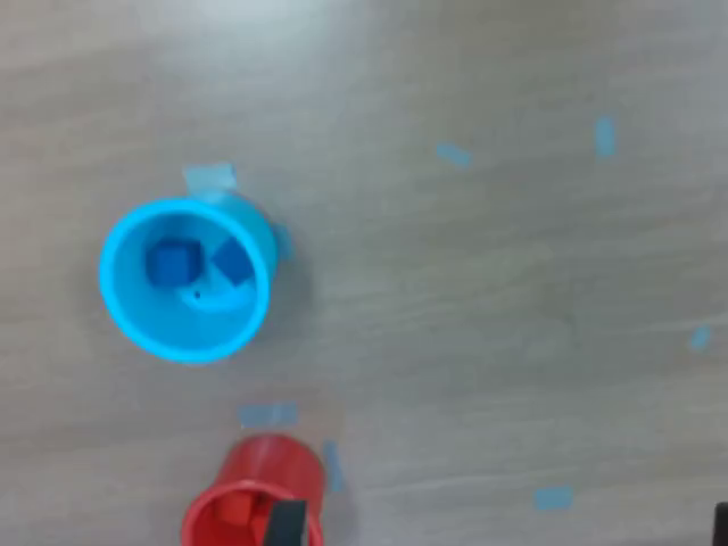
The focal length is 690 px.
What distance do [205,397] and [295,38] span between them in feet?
0.861

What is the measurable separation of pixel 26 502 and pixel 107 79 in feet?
1.118

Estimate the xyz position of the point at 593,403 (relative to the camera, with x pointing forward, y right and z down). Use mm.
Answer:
(496, 163, 91)

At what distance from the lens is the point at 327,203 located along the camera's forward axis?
1.514 ft

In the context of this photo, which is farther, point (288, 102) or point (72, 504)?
point (72, 504)

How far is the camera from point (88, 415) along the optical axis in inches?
20.76

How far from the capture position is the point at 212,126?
450 mm

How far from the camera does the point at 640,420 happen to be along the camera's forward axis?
0.498m

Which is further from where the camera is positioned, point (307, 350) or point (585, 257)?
point (307, 350)

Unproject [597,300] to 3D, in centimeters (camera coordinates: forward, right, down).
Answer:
(47.1, 15.8, 1.7)

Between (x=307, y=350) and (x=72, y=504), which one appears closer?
(x=307, y=350)

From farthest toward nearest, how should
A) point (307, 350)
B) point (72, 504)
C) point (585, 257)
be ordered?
1. point (72, 504)
2. point (307, 350)
3. point (585, 257)

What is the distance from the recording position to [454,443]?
514 millimetres

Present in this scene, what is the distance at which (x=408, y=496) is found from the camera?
532 millimetres

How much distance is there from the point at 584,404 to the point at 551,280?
0.097 m

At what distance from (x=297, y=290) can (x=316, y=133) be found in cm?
10.9

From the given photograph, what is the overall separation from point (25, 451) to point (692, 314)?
0.497 meters

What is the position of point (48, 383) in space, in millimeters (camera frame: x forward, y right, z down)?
(520, -233, 81)

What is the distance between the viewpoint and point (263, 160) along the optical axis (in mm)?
455

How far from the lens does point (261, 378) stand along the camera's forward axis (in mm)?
508

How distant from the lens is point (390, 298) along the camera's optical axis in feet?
1.577

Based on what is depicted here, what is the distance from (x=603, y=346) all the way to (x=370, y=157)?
20.6 cm

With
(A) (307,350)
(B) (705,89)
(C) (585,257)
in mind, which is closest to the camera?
(B) (705,89)
